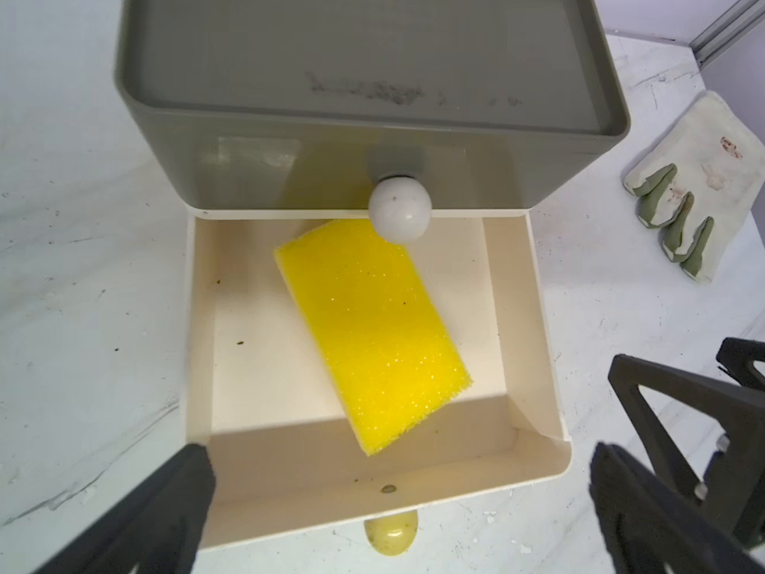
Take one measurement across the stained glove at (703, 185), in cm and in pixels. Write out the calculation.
Actual size ≈ 14.0 cm
Edge pixels: (659, 144), (742, 222)
Size in the image = √((742 − 659)² + (222 − 144)²) = 114 px
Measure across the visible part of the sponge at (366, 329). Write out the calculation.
Actual size ≈ 6.6 cm
Edge pixels: (322, 352), (429, 298)
Size in the image = √((429 − 322)² + (352 − 298)²) = 120 px
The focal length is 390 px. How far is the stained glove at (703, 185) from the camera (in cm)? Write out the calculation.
Depth = focal length × actual size ÷ size in the image = 390 × 14.0 ÷ 114 = 47.9 cm
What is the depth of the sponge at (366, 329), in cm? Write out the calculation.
Depth = focal length × actual size ÷ size in the image = 390 × 6.6 ÷ 120 = 21.4 cm
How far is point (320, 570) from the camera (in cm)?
27.5
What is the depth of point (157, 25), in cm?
13.6
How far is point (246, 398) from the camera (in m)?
0.228
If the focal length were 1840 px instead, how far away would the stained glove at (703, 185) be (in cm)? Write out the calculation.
Depth = focal length × actual size ÷ size in the image = 1840 × 14.0 ÷ 114 = 226.0 cm
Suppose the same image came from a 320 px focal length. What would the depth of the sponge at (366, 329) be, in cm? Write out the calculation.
Depth = focal length × actual size ÷ size in the image = 320 × 6.6 ÷ 120 = 17.6 cm
